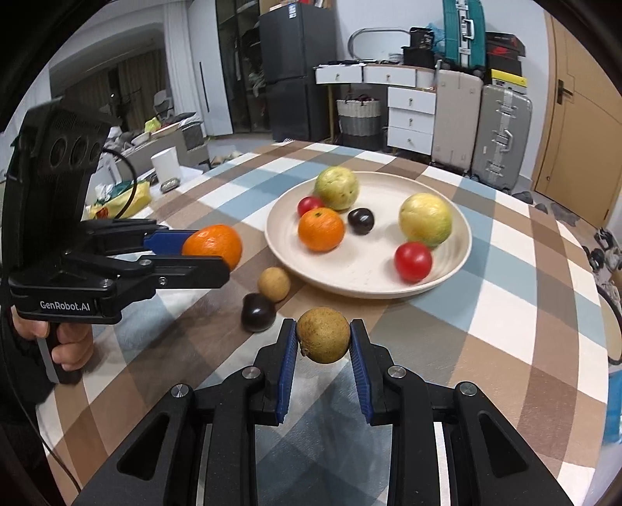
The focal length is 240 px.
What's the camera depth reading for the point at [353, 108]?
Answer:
Depth: 147.6 centimeters.
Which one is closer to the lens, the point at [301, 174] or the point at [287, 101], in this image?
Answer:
Closer: the point at [301, 174]
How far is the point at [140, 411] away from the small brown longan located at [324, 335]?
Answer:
About 15.4 centimeters apart.
